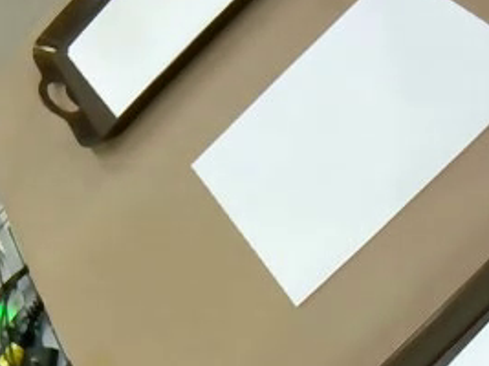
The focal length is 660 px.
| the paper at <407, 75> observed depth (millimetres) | 581 |
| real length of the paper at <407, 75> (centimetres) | 29.4 |
